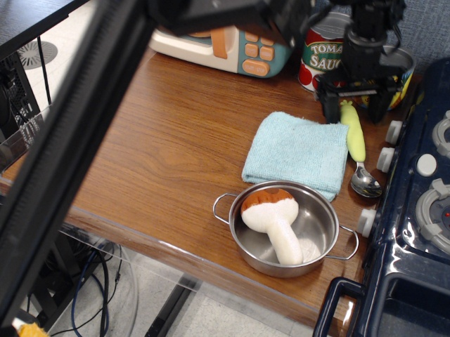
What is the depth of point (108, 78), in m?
0.183
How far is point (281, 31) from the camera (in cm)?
20.3
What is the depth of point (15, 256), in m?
0.185
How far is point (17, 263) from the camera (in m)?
0.187
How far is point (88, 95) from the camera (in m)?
0.179
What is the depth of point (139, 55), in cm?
19.2
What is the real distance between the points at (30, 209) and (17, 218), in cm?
0.8
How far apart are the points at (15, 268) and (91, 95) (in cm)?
8.3
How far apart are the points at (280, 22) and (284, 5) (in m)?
0.008
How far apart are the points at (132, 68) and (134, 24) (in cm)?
1.9
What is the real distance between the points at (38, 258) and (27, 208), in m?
0.028
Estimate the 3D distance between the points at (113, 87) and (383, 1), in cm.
34.4
